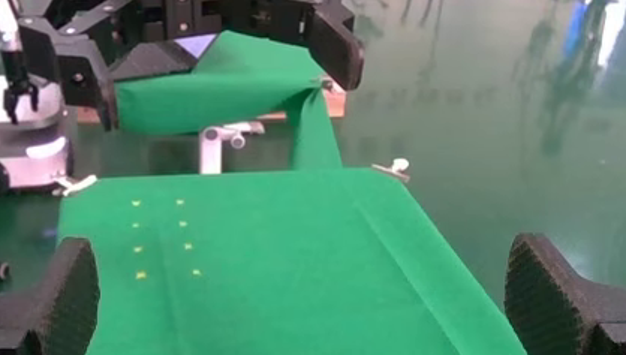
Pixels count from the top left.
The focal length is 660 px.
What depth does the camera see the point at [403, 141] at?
Roughly 2.51 m

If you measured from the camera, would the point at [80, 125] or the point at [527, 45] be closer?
The point at [80, 125]

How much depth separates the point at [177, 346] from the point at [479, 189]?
Roughly 1.50 m

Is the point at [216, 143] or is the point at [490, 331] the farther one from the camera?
The point at [216, 143]

